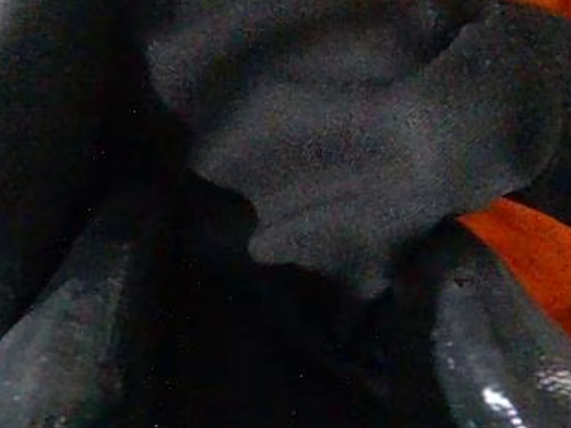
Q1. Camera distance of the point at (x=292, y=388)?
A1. In this image, the depth of the point at (x=292, y=388) is roughly 94 mm.

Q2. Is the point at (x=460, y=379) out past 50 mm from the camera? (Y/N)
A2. Y

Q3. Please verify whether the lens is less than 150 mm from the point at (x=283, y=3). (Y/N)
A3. Y

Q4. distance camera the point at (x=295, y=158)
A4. Along the camera's viewing axis, the point at (x=295, y=158) is 81 mm out.

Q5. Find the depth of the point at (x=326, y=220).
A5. In this image, the depth of the point at (x=326, y=220) is roughly 80 mm.

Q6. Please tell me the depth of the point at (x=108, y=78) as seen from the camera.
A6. The estimated depth of the point at (x=108, y=78) from the camera is 82 mm.

